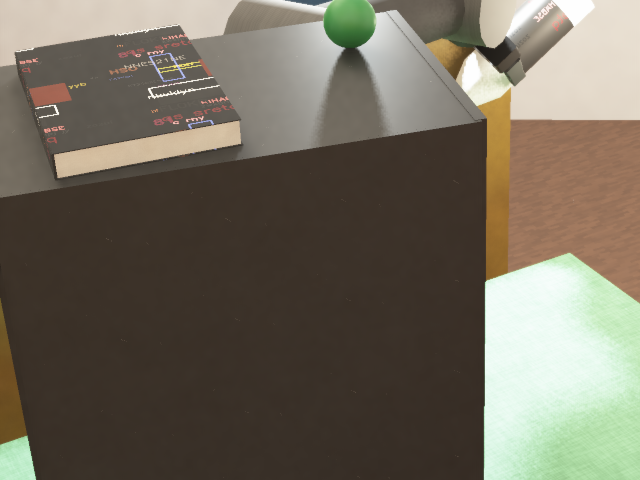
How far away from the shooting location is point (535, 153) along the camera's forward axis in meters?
4.41

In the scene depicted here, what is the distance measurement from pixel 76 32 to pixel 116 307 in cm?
352.2

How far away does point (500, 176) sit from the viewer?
2.24m

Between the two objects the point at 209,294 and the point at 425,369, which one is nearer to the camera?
the point at 209,294

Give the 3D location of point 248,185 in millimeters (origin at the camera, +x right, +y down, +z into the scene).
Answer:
(-62, -47, 1232)

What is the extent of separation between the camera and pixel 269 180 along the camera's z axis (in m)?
1.24

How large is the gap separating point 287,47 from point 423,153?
0.24 metres

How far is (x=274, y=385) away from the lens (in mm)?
1342

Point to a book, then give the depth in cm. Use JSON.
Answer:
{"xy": [124, 101], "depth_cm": 127.3}

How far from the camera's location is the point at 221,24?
15.007 feet

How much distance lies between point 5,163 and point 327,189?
0.28m

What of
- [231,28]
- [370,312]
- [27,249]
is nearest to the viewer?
[27,249]

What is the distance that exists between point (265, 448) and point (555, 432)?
0.52 m

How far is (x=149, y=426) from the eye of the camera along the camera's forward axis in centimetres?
133.0

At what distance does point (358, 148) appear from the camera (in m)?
1.24

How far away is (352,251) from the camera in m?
1.29

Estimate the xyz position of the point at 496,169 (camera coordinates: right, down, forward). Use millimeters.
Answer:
(276, -110, 2229)

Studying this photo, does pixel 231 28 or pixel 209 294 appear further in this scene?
pixel 231 28
